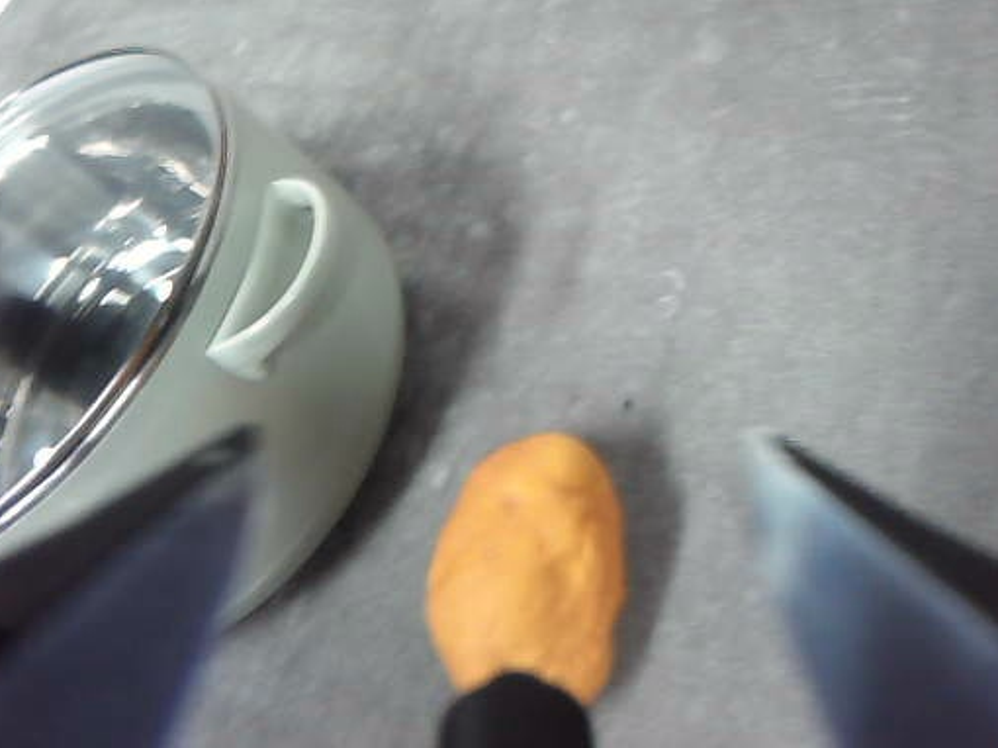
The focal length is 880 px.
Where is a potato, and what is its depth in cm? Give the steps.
Position in the image: (531, 564)
Edges: (519, 670), (541, 434)
Size in pixels = √((541 - 519)² + (670 - 434)²) = 237 px
True size ≈ 7.6 cm
Distance from the camera = focal length × true size / size in pixels = 880 × 7.6 / 237 = 28.2 cm
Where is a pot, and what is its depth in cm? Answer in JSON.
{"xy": [329, 359], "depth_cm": 34.4}
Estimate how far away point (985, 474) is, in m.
0.281
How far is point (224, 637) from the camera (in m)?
0.386
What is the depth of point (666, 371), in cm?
35.3
